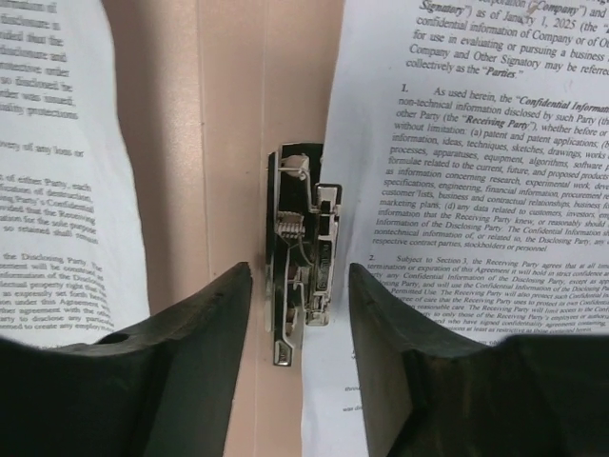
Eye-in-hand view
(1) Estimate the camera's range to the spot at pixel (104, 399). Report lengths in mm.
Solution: Its depth is about 53 mm.
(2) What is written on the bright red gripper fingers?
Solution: The gripper fingers are dark, not bright red, and no writing is visible on them.
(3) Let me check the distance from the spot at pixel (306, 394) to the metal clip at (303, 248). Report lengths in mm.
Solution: Roughly 90 mm.
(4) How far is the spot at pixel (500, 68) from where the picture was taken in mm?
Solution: That's 133 mm.
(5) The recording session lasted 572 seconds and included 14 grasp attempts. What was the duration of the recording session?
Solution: 572 seconds
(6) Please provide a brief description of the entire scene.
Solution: Printed documents lie on either side of a tan surface, with a shiny metal clip mechanism between them. Two dark gripper fingers extend from the bottom of the view toward the metal piece.
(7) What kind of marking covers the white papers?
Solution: Printed black text
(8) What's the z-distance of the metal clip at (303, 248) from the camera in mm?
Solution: Roughly 156 mm from the viewpoint.
